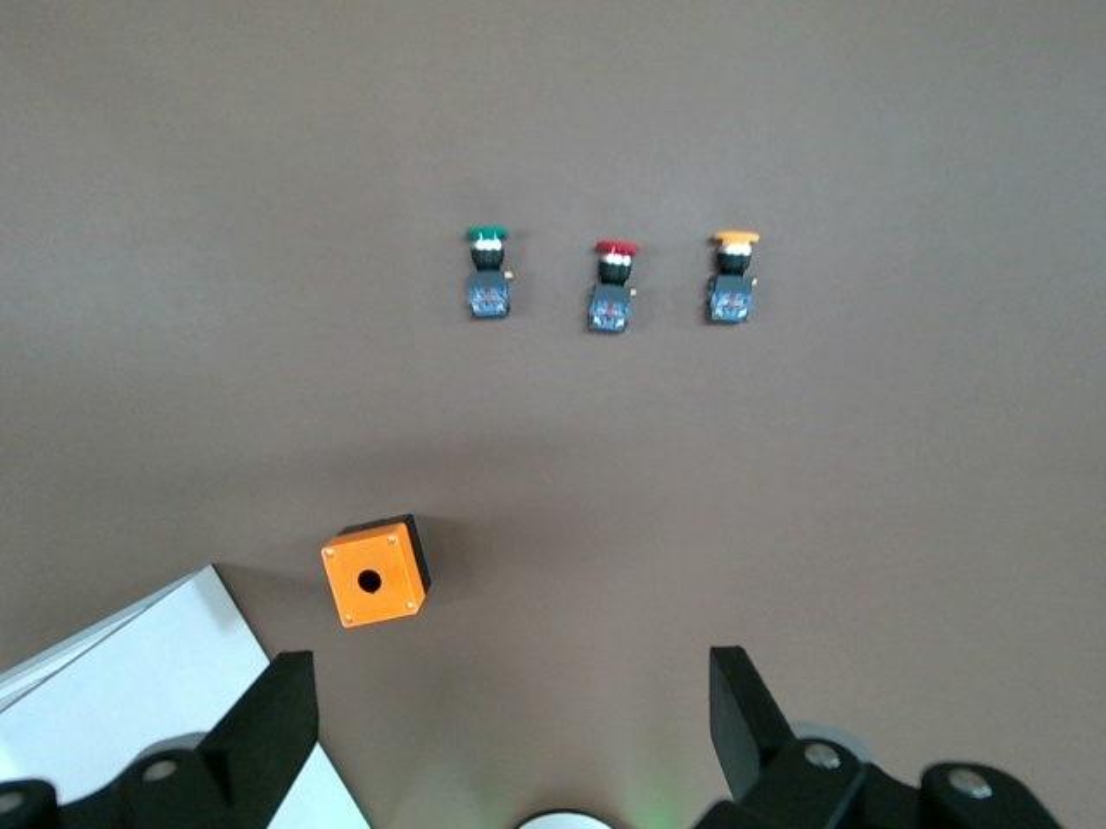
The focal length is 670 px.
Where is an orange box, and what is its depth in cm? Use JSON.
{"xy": [374, 562], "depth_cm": 59.6}
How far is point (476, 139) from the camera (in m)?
0.60
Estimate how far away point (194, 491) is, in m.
0.66
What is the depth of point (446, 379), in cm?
63.3
